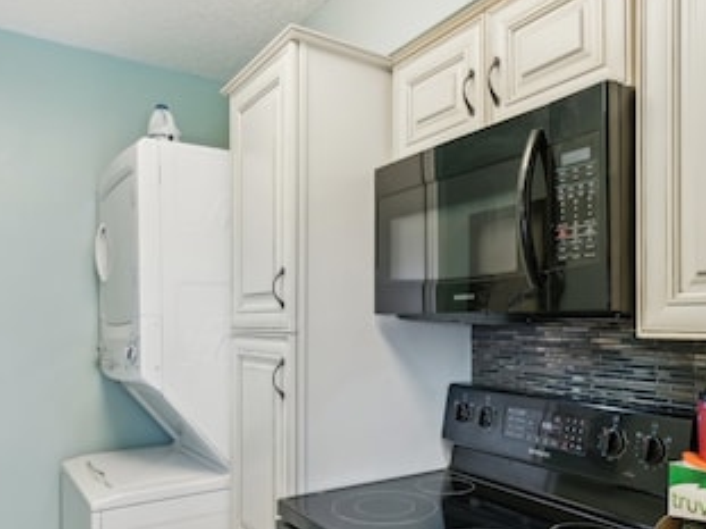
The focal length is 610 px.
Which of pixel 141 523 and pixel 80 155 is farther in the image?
pixel 80 155

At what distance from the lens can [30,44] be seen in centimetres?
261

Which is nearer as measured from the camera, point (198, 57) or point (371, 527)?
point (371, 527)

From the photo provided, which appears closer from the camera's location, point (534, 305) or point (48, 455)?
point (534, 305)

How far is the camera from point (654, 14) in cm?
110

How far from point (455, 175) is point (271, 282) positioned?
0.63 metres

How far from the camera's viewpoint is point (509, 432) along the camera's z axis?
159cm

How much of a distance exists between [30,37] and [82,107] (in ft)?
0.99

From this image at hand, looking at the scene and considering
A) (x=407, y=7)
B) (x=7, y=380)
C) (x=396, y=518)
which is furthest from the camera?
(x=7, y=380)

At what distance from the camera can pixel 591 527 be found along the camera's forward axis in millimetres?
1302

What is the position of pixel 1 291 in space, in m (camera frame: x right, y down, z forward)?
(-1.33, 0.12, 2.46)

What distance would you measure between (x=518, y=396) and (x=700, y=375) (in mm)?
472

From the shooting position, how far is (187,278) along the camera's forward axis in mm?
2092

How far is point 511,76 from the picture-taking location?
4.56ft

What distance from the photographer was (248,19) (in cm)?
250

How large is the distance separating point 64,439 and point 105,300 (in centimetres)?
59

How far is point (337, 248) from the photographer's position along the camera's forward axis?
1706 mm

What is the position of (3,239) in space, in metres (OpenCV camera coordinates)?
(-1.32, -0.08, 2.49)

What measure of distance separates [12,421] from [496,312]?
2.04 metres

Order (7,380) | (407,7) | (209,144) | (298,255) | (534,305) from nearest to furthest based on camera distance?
(534,305), (298,255), (407,7), (7,380), (209,144)

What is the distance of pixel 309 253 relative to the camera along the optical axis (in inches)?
65.5

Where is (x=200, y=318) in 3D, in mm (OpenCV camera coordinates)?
(-498, 192, 2088)

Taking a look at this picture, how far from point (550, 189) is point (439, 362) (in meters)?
0.81
